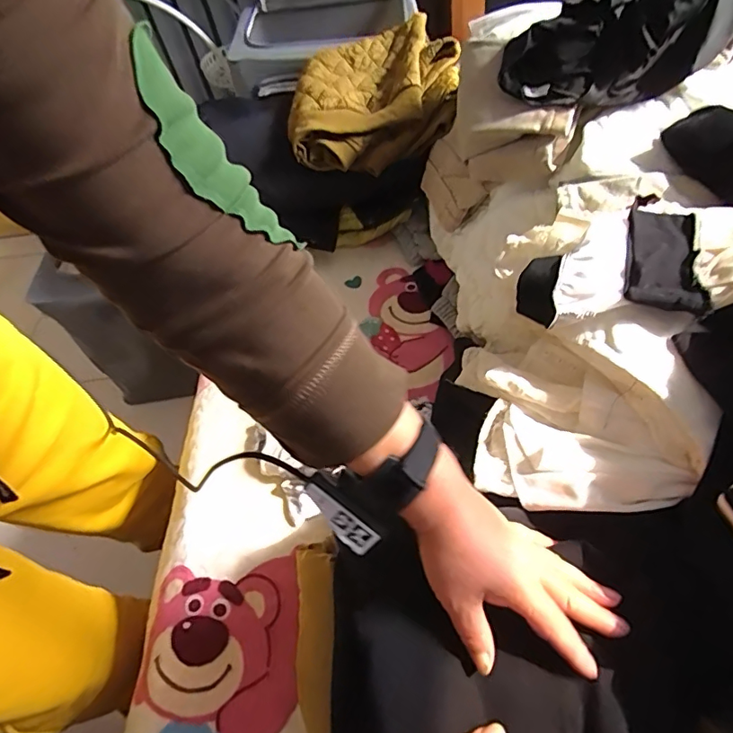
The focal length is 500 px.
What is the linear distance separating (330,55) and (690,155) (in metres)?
0.657

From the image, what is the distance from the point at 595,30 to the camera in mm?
550

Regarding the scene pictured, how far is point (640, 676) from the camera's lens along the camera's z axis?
1.161ft

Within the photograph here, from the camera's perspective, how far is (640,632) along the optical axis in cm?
36.7

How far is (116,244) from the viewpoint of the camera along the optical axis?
0.241 meters

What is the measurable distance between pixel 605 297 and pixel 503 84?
0.334 meters

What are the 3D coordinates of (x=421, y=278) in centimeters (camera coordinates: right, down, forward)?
(9.7, -15.2, 85.3)

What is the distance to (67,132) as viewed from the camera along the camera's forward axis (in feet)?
0.670

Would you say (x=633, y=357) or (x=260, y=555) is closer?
(x=633, y=357)

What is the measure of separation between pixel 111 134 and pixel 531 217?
1.620 ft

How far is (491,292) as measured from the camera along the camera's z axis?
0.614 m

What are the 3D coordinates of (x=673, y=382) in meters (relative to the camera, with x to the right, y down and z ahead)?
(0.265, 0.013, 0.414)

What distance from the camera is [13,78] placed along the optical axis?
0.618 ft

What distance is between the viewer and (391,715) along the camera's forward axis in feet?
1.125

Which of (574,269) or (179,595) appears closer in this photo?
(574,269)

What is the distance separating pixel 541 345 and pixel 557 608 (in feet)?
0.823

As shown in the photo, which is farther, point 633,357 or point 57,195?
point 633,357

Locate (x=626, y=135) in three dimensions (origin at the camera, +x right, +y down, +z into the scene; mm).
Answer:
(292, -260, 535)

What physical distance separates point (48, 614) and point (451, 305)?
615 mm

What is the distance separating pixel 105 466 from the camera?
2.137 ft

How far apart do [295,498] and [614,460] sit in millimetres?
369

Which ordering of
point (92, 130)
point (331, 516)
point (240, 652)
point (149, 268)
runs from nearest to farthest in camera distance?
point (92, 130)
point (149, 268)
point (331, 516)
point (240, 652)

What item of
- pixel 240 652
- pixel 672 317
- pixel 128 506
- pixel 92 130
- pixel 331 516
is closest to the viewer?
pixel 92 130
